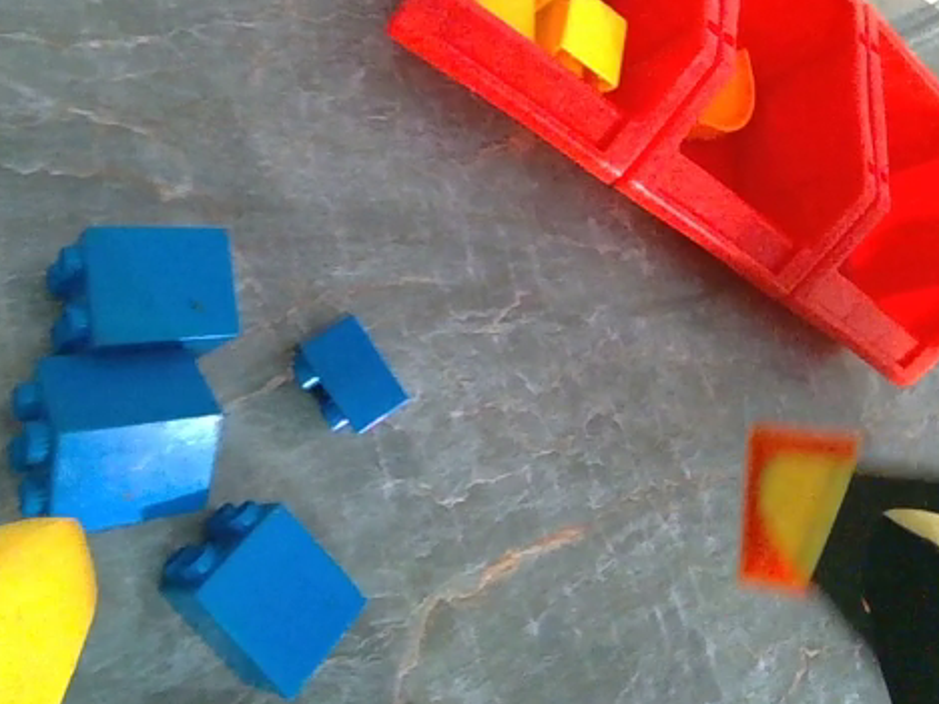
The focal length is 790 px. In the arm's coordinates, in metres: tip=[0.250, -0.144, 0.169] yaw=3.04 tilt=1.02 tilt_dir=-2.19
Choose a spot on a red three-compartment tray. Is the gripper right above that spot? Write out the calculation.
Red three-compartment tray: pixel (839, 201)
Going straight down, the gripper lands at: (107, 566)
Error right in the picture ≈ 0.295 m
Error up in the picture ≈ 0.167 m
Picture right, in the arm's axes = (cos(yaw), sin(yaw)) = (cos(3.04), sin(3.04)) = (-0.995, 0.101)
Picture up, in the arm's axes = (-sin(yaw), cos(yaw)) = (-0.101, -0.995)
Move = error right × picture right + error up × picture up = 0.295 × (-0.995, 0.101) + 0.167 × (-0.101, -0.995) = (-0.310, -0.136) m
Target = tip + move = (0.250, -0.144) + (-0.310, -0.136) = (-0.060, -0.280) m
Distance to move = √((-0.310)² + (-0.136)²) = 0.339 m
Lined up (within 0.02 m)? 0.339 ≥ 0.02, so no
